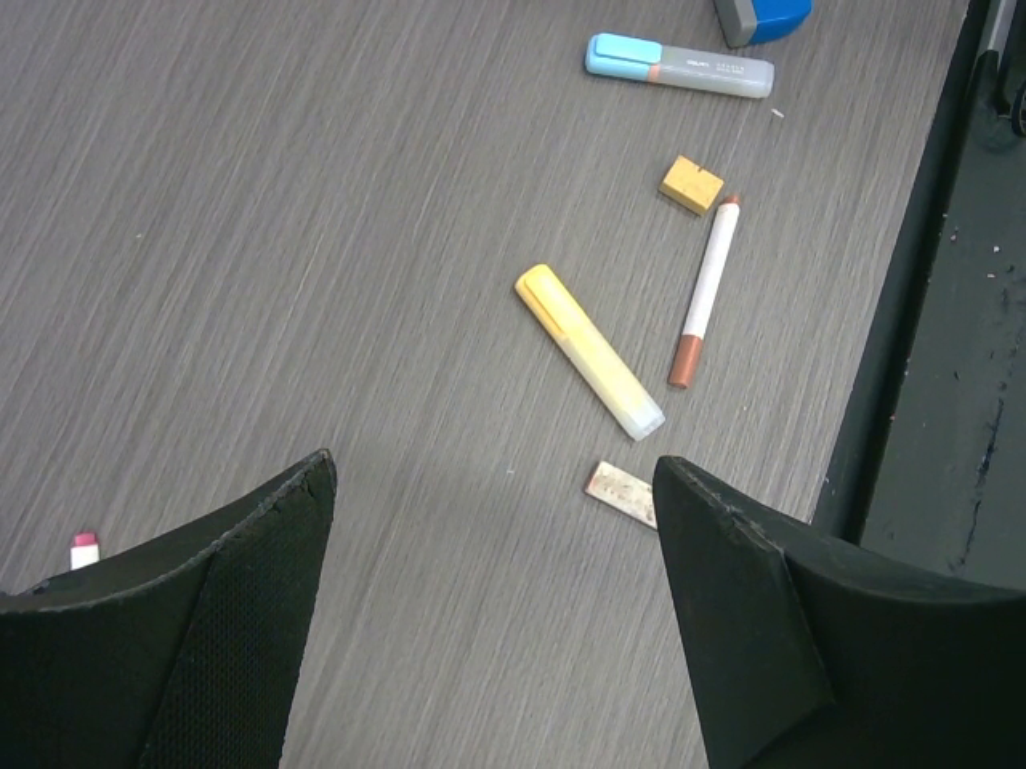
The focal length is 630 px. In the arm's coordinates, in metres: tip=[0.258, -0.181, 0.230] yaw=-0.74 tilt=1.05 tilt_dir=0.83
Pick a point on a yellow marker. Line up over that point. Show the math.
Yellow marker: pixel (539, 287)
Where the gripper would land: (507, 482)
Gap right in the picture ≈ 0.019 m
Gap up in the picture ≈ 0.112 m
Picture right, in the arm's axes = (cos(yaw), sin(yaw)) = (cos(-0.74), sin(-0.74)) = (0.738, -0.674)
Picture up, in the arm's axes = (-sin(yaw), cos(yaw)) = (0.674, 0.738)
Move = gap right × picture right + gap up × picture up = 0.019 × (0.738, -0.674) + 0.112 × (0.674, 0.738) = (0.090, 0.070) m
New position = tip + move = (0.258, -0.181) + (0.090, 0.070) = (0.348, -0.111) m
Distance to move = √(0.090² + 0.070²) = 0.114 m
Lined up before moving (within 0.02 m)? 0.114 ≥ 0.02, so no
